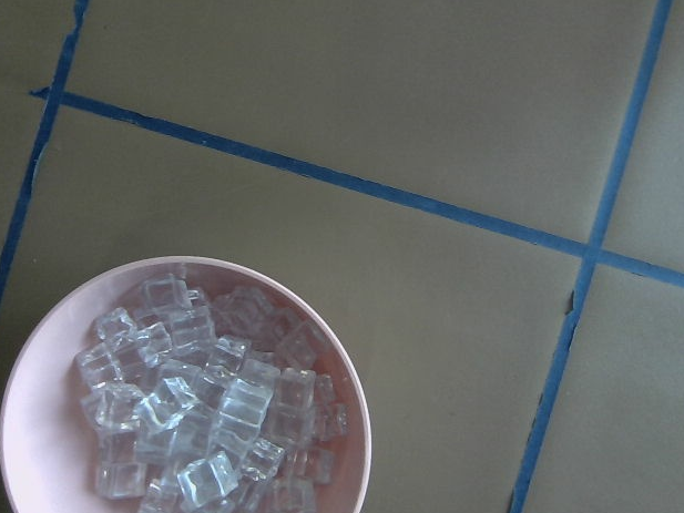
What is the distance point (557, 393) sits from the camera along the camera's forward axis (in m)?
0.370

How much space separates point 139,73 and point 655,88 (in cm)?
37.3

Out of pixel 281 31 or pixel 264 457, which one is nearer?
pixel 264 457

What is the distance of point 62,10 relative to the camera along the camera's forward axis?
0.373 metres

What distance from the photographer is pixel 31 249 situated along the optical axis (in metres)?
0.376

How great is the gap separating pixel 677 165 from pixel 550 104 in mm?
101

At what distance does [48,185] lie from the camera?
14.76 inches

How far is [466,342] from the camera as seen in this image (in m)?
0.370

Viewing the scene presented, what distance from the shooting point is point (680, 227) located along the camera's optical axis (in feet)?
1.201

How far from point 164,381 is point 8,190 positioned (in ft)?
0.643

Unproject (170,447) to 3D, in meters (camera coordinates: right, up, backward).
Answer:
(-0.105, -0.116, -0.313)

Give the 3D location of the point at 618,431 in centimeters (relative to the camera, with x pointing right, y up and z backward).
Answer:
(19.9, -12.6, -36.9)

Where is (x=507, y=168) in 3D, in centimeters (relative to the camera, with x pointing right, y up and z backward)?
(11.9, 6.3, -36.8)

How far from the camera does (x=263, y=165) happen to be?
372mm

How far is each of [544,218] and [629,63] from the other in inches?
4.99

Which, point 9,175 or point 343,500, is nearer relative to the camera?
point 343,500

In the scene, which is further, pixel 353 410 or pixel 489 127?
pixel 489 127

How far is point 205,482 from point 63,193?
0.750ft

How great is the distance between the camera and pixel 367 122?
1.213 ft

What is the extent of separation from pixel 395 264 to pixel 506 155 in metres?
0.111

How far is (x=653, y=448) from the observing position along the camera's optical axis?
36.9cm
